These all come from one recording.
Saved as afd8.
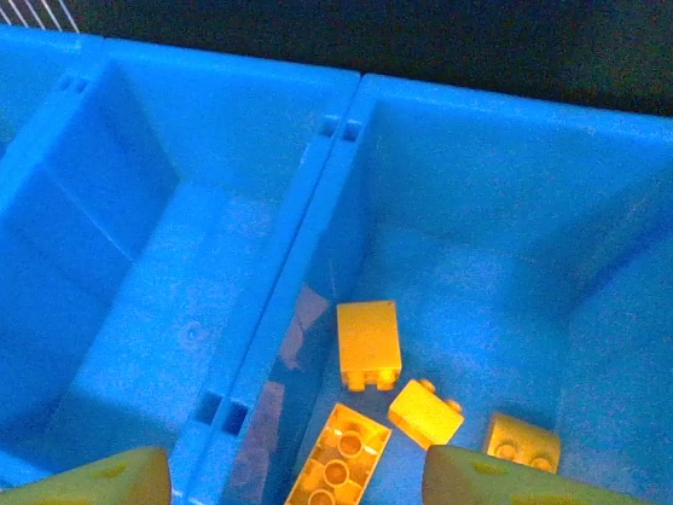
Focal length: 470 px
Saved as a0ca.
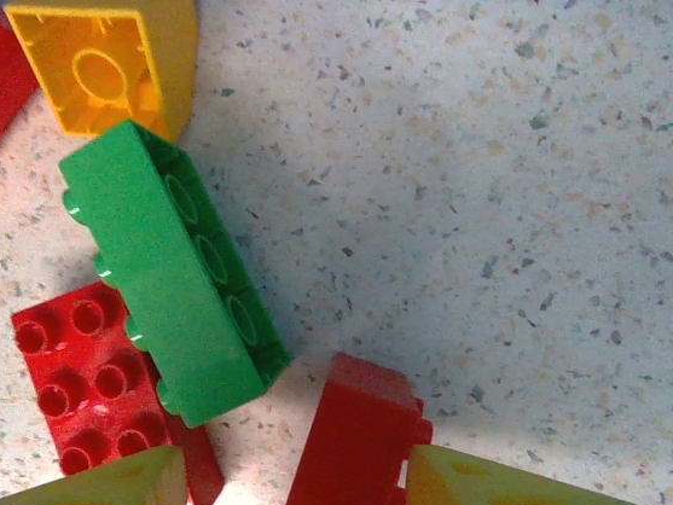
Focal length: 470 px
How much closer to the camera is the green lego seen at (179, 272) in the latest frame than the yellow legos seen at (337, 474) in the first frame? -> 14.1 cm
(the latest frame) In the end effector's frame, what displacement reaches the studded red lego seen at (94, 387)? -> left 4.7 cm, up 0.4 cm and forward 2.1 cm
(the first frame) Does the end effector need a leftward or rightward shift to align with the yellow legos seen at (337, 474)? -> right
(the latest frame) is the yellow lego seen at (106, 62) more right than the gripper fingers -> nope
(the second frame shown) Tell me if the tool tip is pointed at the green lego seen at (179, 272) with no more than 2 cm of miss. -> nope
